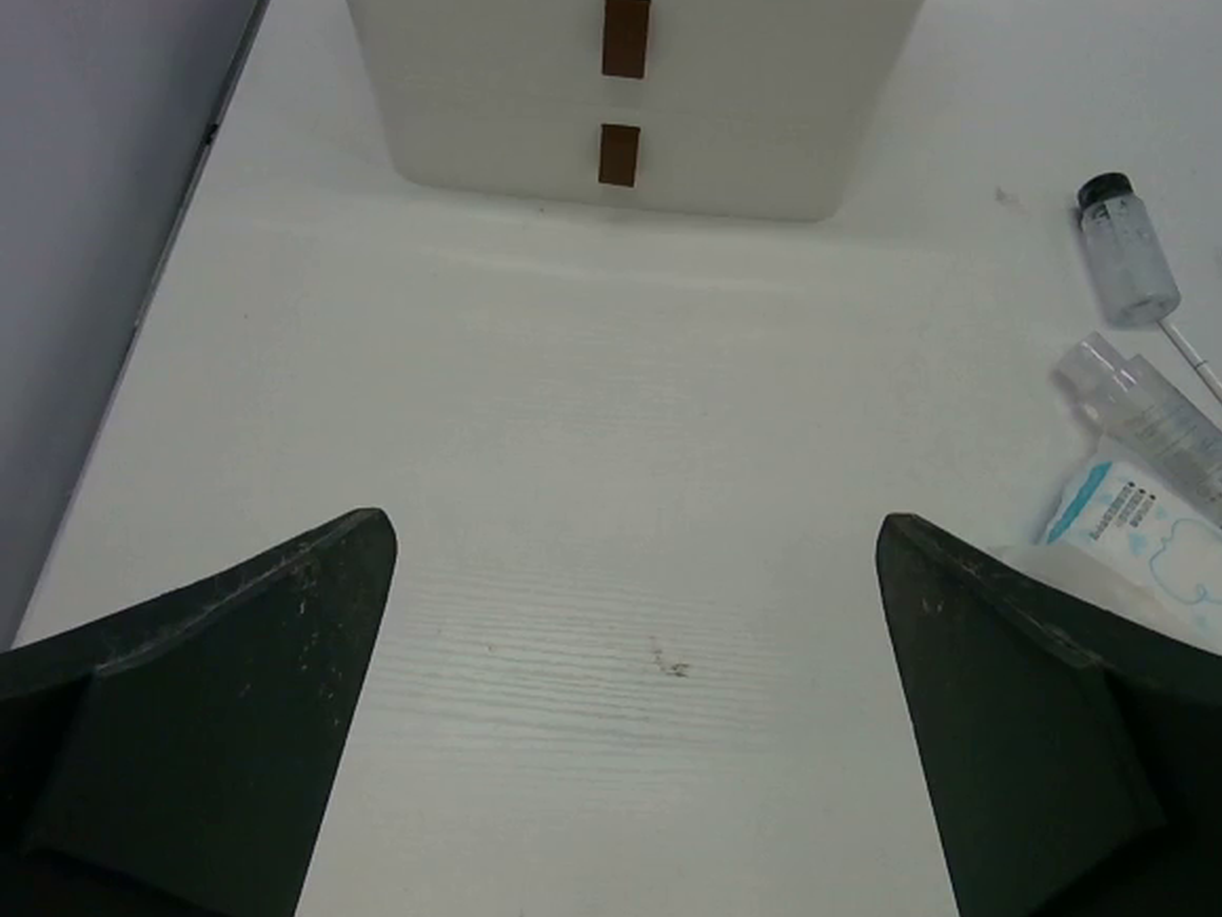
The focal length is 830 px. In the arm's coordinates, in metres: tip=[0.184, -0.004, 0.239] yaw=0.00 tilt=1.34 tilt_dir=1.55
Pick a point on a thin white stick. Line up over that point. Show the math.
Thin white stick: pixel (1191, 355)
Where the gripper would land: (605, 708)
Offset right in the picture ≈ 0.329 m
Offset up in the picture ≈ 0.196 m
Picture right, in the arm's axes = (cos(yaw), sin(yaw)) = (cos(0.00), sin(0.00)) = (1.000, 0.000)
Picture up, in the arm's axes = (-sin(yaw), cos(yaw)) = (0.000, 1.000)
Move = offset right * picture right + offset up * picture up = 0.329 * (1.000, 0.000) + 0.196 * (0.000, 1.000) = (0.329, 0.196) m
New position = tip + move = (0.184, -0.004) + (0.329, 0.196) = (0.513, 0.192) m
Distance to move = sqrt(0.329^2 + 0.196^2) = 0.383 m
Lined up already (within 0.02 m)? 0.383 >= 0.02, so no
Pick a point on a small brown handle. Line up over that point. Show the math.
Small brown handle: pixel (620, 140)
Where the gripper would land: (605, 708)
Offset right in the picture ≈ -0.003 m
Offset up in the picture ≈ 0.275 m
Picture right, in the arm's axes = (cos(yaw), sin(yaw)) = (cos(0.00), sin(0.00)) = (1.000, 0.000)
Picture up, in the arm's axes = (-sin(yaw), cos(yaw)) = (0.000, 1.000)
Move = offset right * picture right + offset up * picture up = -0.003 * (1.000, 0.000) + 0.275 * (0.000, 1.000) = (-0.003, 0.275) m
New position = tip + move = (0.184, -0.004) + (-0.003, 0.275) = (0.181, 0.271) m
Distance to move = sqrt((-0.003)^2 + 0.275^2) = 0.275 m
Lined up already (within 0.02 m)? 0.275 >= 0.02, so no
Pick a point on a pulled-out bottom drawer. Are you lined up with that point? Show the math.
Pulled-out bottom drawer: pixel (451, 140)
Where the gripper would land: (605, 708)
Offset right in the picture ≈ -0.093 m
Offset up in the picture ≈ 0.285 m
Picture right, in the arm's axes = (cos(yaw), sin(yaw)) = (cos(0.00), sin(0.00)) = (1.000, 0.000)
Picture up, in the arm's axes = (-sin(yaw), cos(yaw)) = (0.000, 1.000)
Move = offset right * picture right + offset up * picture up = -0.093 * (1.000, 0.000) + 0.285 * (0.000, 1.000) = (-0.093, 0.285) m
New position = tip + move = (0.184, -0.004) + (-0.093, 0.285) = (0.091, 0.281) m
Distance to move = sqrt((-0.093)^2 + 0.285^2) = 0.300 m
Lined up (within 0.02 m)? 0.300 >= 0.02, so no
